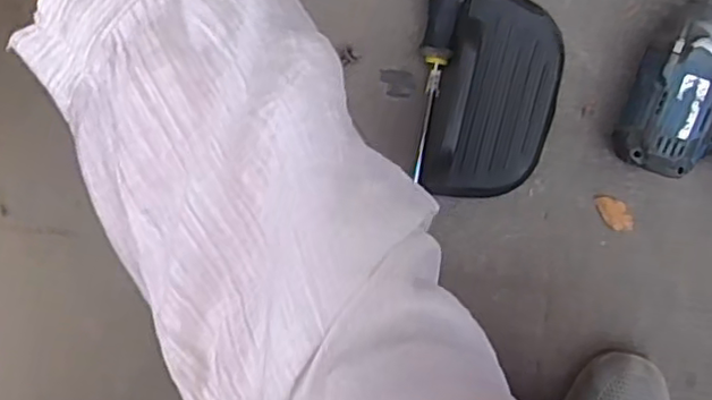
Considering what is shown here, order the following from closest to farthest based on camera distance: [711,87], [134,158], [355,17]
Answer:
[134,158] < [711,87] < [355,17]

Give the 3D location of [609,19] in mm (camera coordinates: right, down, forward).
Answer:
(188, -133, 505)

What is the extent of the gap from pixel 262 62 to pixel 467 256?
33.1cm

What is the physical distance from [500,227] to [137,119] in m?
0.348

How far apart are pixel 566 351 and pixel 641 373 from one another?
0.193 feet

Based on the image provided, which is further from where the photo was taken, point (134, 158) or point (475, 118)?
point (475, 118)

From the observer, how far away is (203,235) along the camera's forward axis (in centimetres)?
23.6

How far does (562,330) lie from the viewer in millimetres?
546

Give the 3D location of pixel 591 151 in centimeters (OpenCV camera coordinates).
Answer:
(17.9, -3.7, 52.2)

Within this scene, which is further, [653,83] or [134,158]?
[653,83]

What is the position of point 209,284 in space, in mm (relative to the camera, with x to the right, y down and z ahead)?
(-47, 28, 238)

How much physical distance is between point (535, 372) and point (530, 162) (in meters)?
0.169

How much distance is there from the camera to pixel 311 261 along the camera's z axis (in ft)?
0.695

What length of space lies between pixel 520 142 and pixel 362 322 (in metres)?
0.326

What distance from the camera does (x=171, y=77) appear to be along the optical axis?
0.806 ft

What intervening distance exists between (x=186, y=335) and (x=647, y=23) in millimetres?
415

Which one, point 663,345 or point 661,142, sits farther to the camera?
point 663,345

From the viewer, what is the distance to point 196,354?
0.779 feet

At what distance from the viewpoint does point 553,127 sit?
0.520m

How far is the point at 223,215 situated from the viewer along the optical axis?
0.237m

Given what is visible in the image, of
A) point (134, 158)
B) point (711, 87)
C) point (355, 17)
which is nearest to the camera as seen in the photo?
point (134, 158)

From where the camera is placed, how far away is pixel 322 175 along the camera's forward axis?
0.224 metres

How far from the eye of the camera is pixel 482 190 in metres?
0.510
